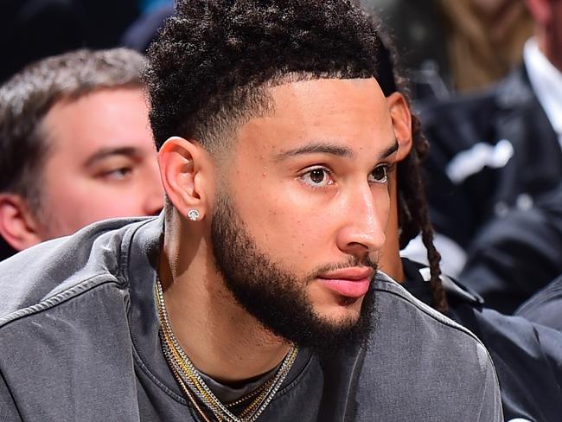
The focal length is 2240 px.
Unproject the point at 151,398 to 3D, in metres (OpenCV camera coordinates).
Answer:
(-0.19, 0.28, 3.35)

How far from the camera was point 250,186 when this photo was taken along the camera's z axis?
315cm

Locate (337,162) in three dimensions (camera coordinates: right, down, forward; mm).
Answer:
(79, -68, 3123)

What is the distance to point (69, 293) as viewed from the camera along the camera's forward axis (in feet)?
10.6

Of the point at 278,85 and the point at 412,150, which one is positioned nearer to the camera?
the point at 278,85

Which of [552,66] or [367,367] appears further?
[552,66]

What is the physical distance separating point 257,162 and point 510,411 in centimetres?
84

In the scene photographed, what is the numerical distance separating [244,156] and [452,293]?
2.90 feet

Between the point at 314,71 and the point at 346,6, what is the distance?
0.56ft

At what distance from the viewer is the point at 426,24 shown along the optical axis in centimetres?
766

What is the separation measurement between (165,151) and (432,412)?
1.83ft

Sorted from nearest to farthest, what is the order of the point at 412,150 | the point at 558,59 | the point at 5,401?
the point at 5,401 → the point at 412,150 → the point at 558,59

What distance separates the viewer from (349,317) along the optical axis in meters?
3.16

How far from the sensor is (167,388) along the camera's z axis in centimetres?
334

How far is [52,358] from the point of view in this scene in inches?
122

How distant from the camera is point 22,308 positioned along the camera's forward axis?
3.15 meters

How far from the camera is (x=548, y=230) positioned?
195 inches

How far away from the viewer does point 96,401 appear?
309cm

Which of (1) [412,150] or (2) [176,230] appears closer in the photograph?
(2) [176,230]

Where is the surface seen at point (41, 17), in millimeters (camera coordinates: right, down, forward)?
(-712, -573, 6650)

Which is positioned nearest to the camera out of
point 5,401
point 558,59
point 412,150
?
point 5,401

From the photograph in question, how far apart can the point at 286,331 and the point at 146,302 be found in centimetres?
29

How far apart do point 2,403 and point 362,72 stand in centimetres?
70
